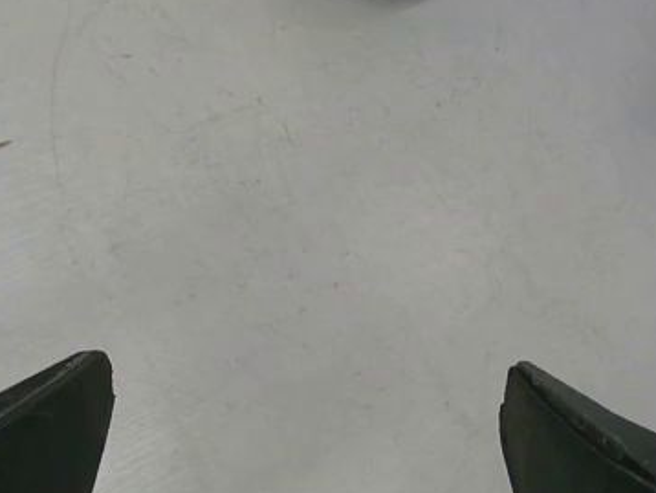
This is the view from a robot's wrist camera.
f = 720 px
What is the depth value of the spot at pixel column 352, row 39? 18.5 inches.
What distance separates the spot at pixel column 77, row 186 from the spot at pixel column 616, row 387? 12.7 inches.
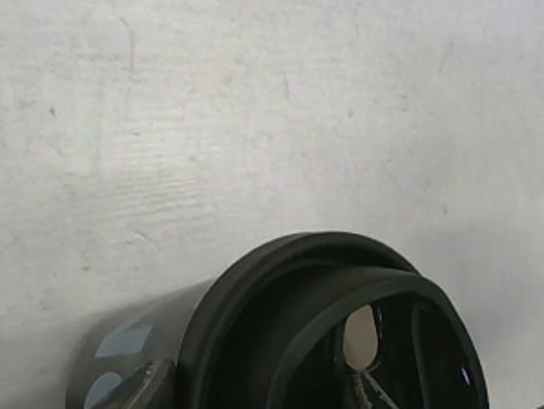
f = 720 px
What is the depth value of the spot at pixel column 55, row 240? 8.7 inches.
What distance separates the spot at pixel column 196, row 176 from the spot at pixel column 431, row 377? 4.9 inches.
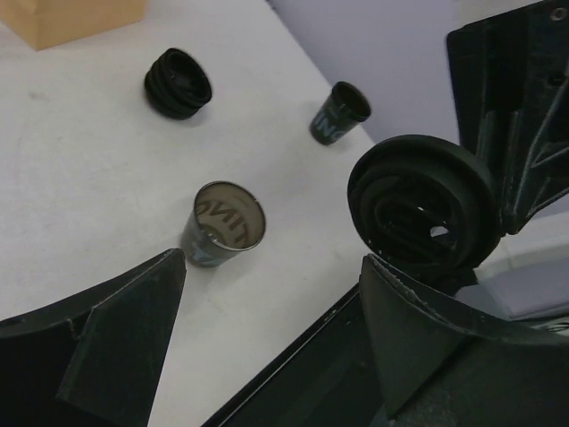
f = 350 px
What is the depth value of the spot at pixel column 507, row 204? 6.7 inches.
What distance separates the spot at pixel column 507, row 204 from the spot at pixel column 526, row 364? 5.8 inches.
